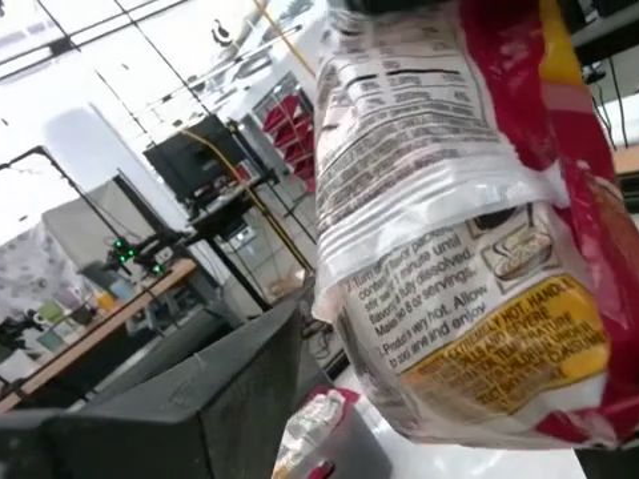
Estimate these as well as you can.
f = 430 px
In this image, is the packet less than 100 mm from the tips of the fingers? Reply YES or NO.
YES.
